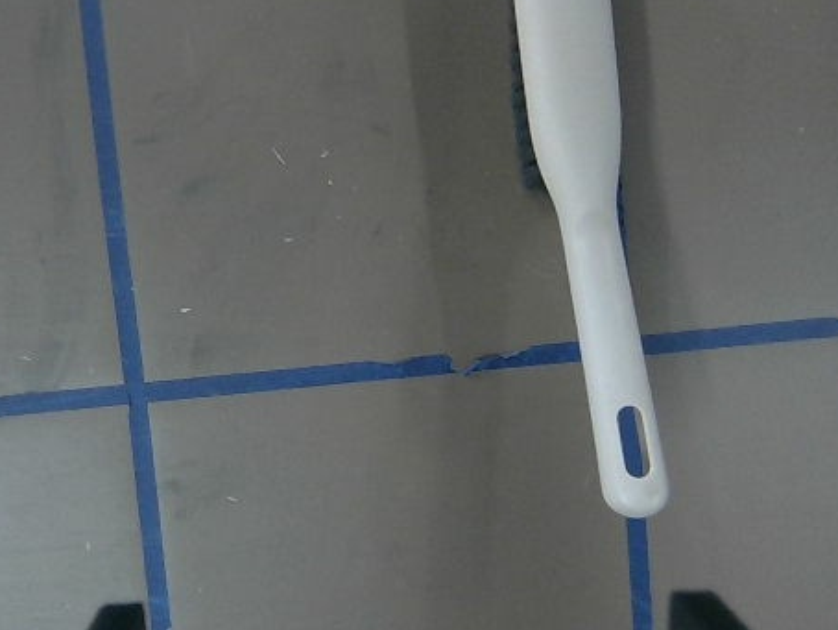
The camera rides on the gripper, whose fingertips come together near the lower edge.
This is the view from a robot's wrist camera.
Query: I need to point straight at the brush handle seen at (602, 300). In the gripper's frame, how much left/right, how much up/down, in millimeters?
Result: right by 93 mm / up by 41 mm
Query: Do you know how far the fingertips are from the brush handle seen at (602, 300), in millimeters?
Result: 218 mm
